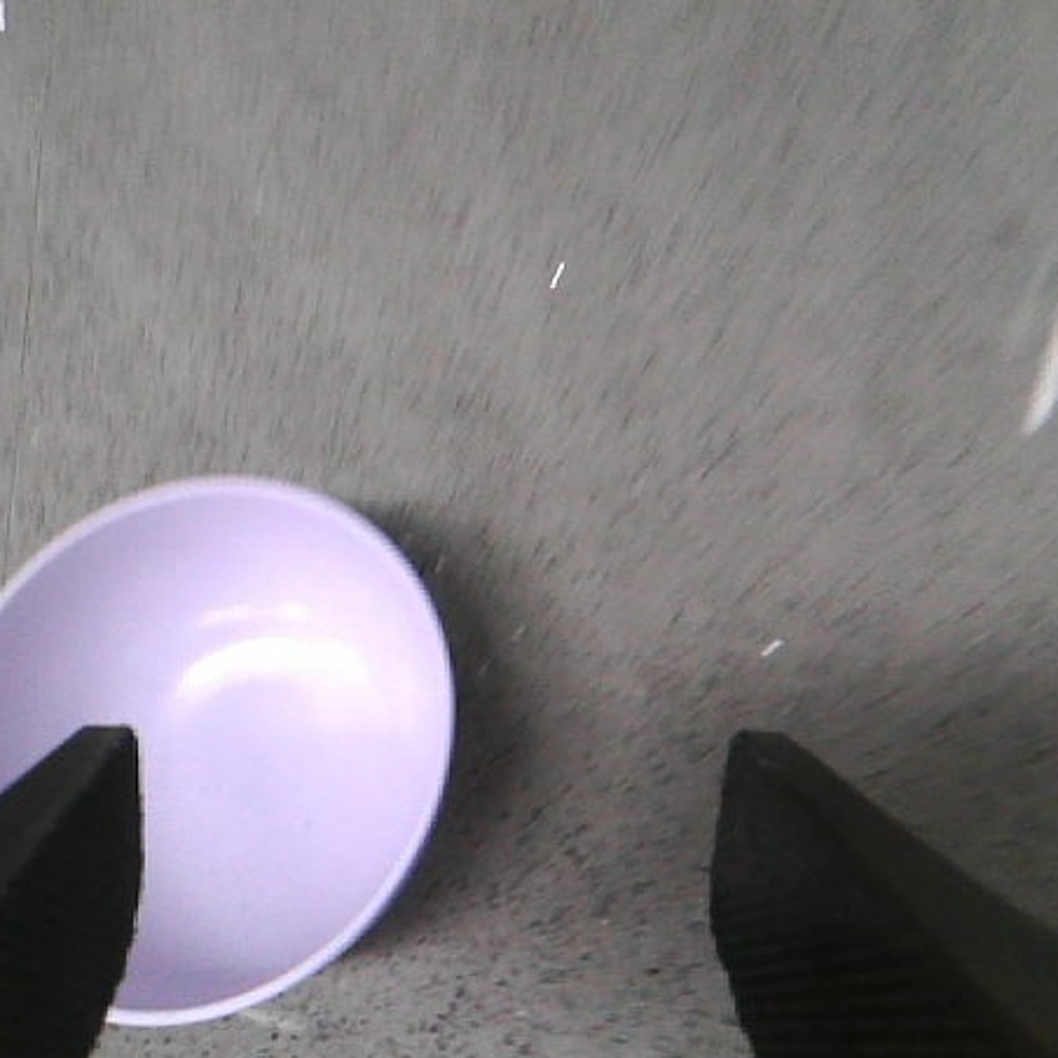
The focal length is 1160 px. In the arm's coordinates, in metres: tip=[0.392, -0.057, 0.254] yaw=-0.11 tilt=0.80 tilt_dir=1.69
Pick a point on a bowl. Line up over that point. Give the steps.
Bowl: at (232, 619)
Where the gripper would land: (600, 947)
Gap right in the picture ≈ -0.099 m
Gap up in the picture ≈ 0.088 m
Picture right, in the arm's axes = (cos(yaw), sin(yaw)) = (cos(-0.11), sin(-0.11)) = (0.994, -0.110)
Picture up, in the arm's axes = (-sin(yaw), cos(yaw)) = (0.110, 0.994)
Move = gap right × picture right + gap up × picture up = -0.099 × (0.994, -0.110) + 0.088 × (0.110, 0.994) = (-0.089, 0.098) m
Target = tip + move = (0.392, -0.057) + (-0.089, 0.098) = (0.303, 0.041) m
Length of the move = √((-0.089)² + 0.098²) = 0.132 m
Lined up before moving (within 0.02 m)? 0.132 ≥ 0.02, so no
